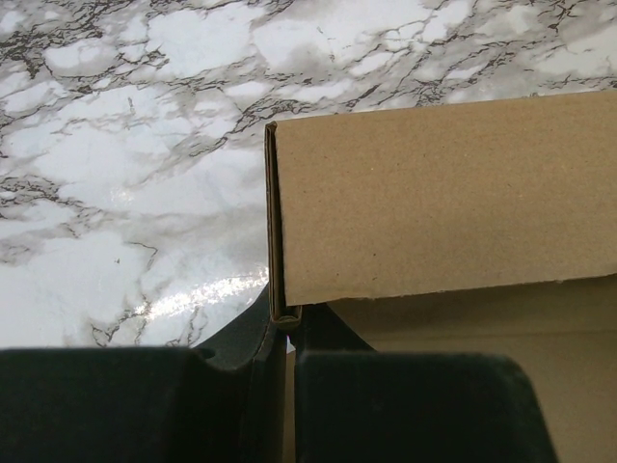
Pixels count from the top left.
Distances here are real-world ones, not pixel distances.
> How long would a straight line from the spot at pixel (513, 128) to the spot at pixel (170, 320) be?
Roughly 16.2 cm in a straight line.
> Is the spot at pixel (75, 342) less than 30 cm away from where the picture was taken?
Yes
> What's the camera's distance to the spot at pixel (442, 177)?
9.2 cm, roughly.
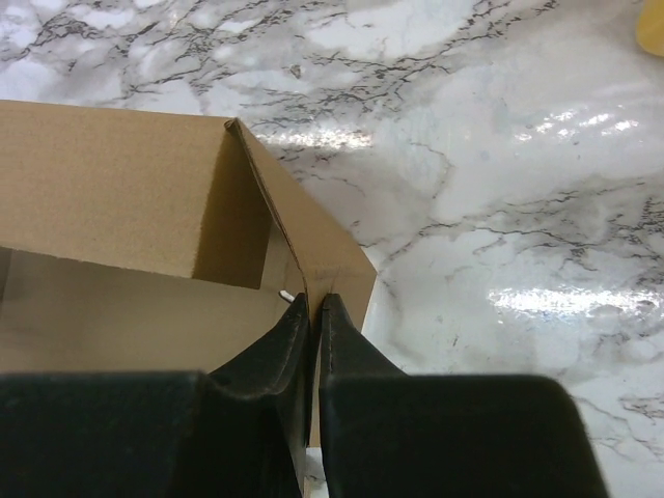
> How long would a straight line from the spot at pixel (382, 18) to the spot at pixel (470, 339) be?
Roughly 16.0 cm in a straight line.
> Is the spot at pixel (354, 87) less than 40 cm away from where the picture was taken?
Yes
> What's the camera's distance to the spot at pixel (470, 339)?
20.5 cm, roughly.
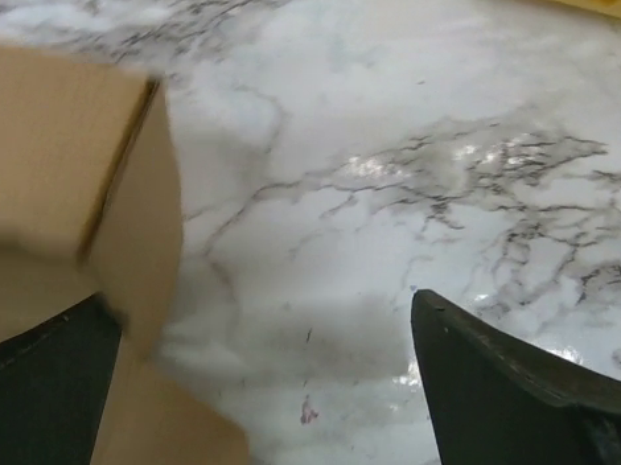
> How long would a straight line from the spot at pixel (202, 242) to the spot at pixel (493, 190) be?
Roughly 11.5 cm in a straight line.
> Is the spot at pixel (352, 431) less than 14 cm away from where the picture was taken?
No
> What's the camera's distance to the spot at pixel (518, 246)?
20.4 cm, roughly.
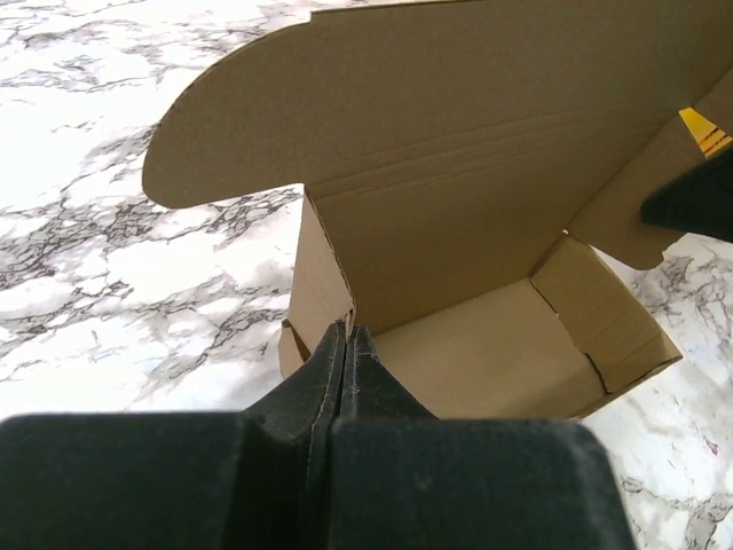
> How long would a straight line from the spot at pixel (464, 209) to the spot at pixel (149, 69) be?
Roughly 28.8 cm in a straight line.
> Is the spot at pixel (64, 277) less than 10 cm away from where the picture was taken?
No
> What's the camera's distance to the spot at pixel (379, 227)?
16.3 cm, roughly.
